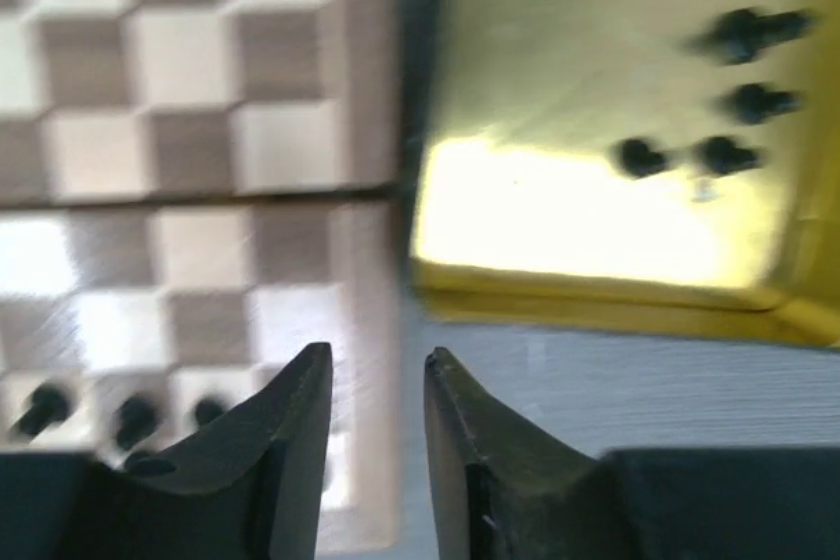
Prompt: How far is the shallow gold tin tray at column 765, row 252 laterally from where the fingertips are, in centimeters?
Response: 16.0 right

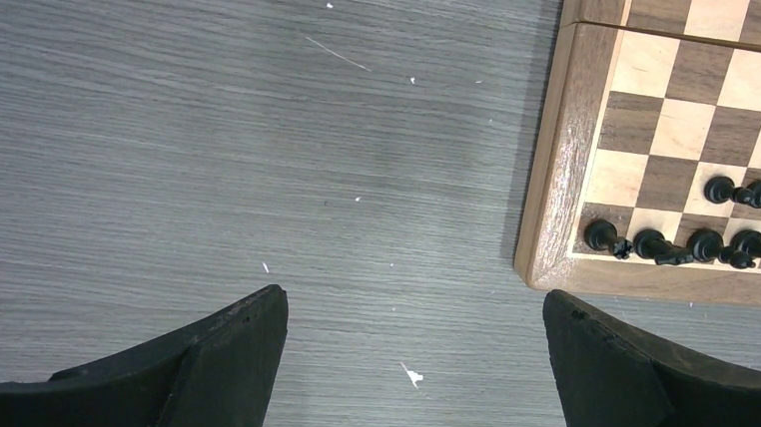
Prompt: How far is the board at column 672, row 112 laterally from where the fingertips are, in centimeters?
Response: 13.6 right

